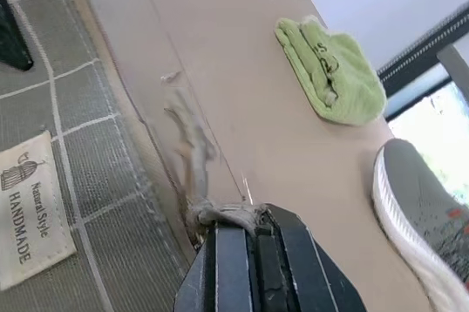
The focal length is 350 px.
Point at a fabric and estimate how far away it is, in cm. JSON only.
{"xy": [343, 88], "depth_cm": 36.0}
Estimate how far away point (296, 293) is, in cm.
6.2
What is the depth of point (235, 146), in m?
0.28
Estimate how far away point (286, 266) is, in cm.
6.8
